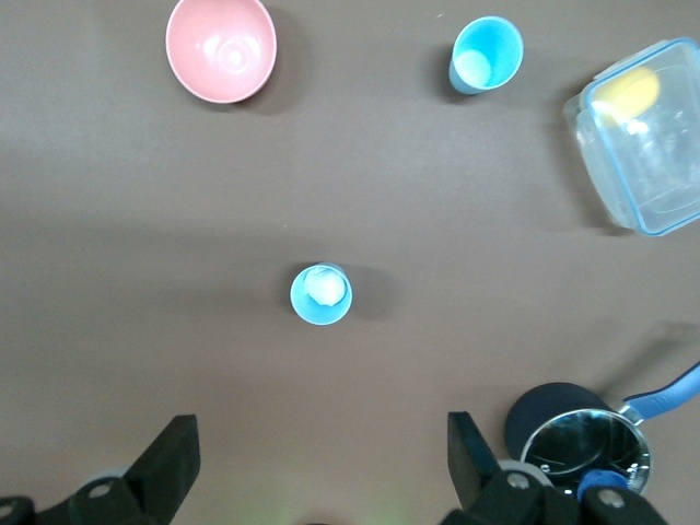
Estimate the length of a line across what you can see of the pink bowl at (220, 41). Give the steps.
Real span ≈ 13.4 cm
Opposite edges: (166, 51), (276, 51)
Apparent span = 276 − 166 = 110 px
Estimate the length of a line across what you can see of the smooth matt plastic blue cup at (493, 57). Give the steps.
Real span ≈ 8.5 cm
Opposite edges: (452, 50), (521, 63)
Apparent span = √((521 − 452)² + (63 − 50)²) = 70 px
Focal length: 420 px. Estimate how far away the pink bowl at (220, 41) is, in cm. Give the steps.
Depth = focal length × real span / apparent span = 420 × 13.4 / 110 = 51.2 cm
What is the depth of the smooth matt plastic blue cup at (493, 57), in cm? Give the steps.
Depth = focal length × real span / apparent span = 420 × 8.5 / 70 = 51.0 cm
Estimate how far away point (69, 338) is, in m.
0.647
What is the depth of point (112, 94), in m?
0.573
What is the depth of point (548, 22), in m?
0.533
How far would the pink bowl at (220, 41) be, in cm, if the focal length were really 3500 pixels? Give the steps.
Depth = focal length × real span / apparent span = 3500 × 13.4 / 110 = 426.4 cm
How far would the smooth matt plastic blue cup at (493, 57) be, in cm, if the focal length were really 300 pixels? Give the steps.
Depth = focal length × real span / apparent span = 300 × 8.5 / 70 = 36.4 cm
